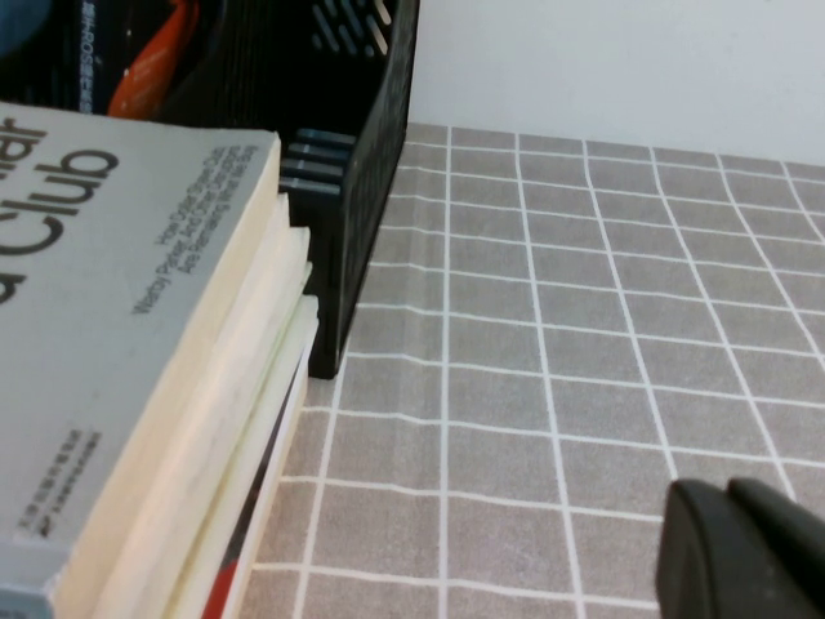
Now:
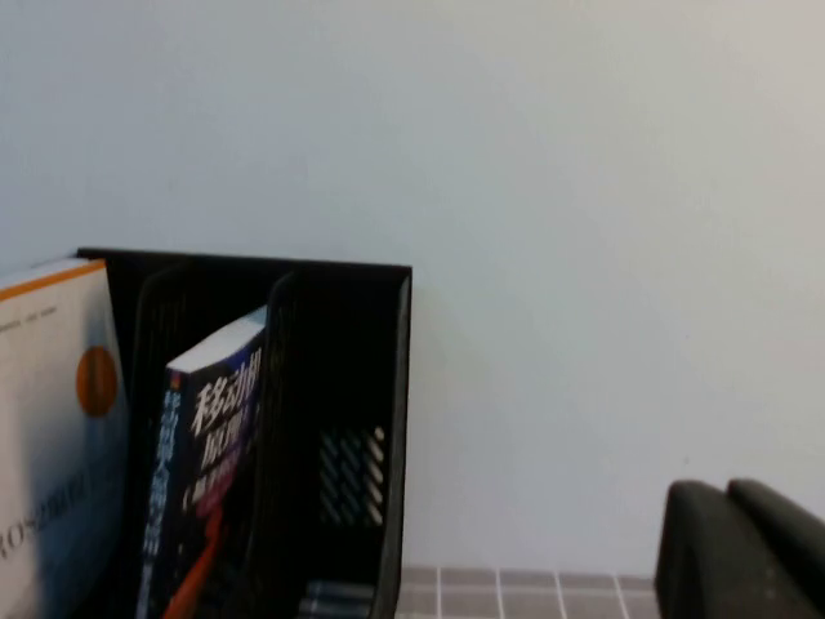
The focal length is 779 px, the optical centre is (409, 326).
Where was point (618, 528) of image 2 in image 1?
[665, 90]
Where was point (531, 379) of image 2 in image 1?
out of view
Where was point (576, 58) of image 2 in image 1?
out of view
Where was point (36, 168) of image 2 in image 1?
out of view
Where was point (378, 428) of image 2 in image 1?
out of view
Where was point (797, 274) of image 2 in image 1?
out of view
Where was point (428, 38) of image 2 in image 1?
out of view
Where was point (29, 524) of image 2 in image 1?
out of view
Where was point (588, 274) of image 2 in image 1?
out of view
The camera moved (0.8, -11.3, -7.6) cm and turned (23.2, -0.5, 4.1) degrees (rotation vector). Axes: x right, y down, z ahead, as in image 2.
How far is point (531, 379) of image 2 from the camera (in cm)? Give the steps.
In image 1: out of view, so can't triangulate
Depth: about 60.7 cm
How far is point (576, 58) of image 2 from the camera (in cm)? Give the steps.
In image 1: out of view, so can't triangulate
Depth: about 53.8 cm
